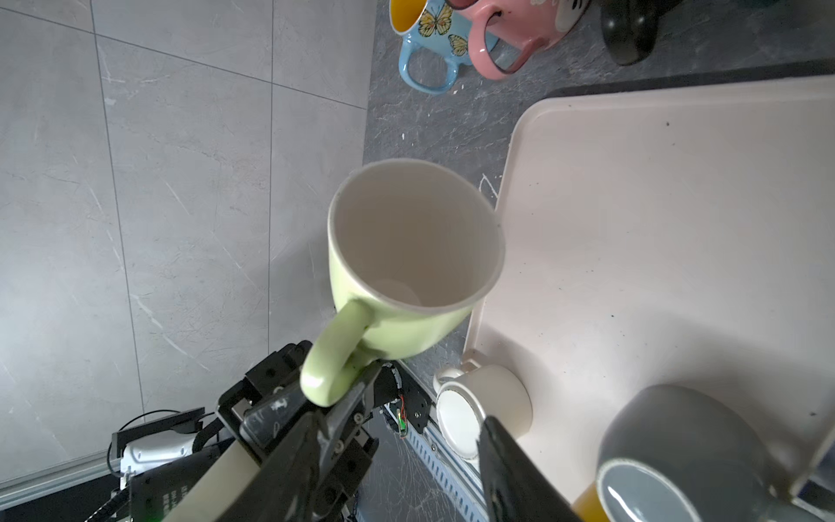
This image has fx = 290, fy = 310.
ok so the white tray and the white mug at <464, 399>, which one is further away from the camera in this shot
The white mug.

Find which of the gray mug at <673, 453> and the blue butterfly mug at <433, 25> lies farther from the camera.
The blue butterfly mug.

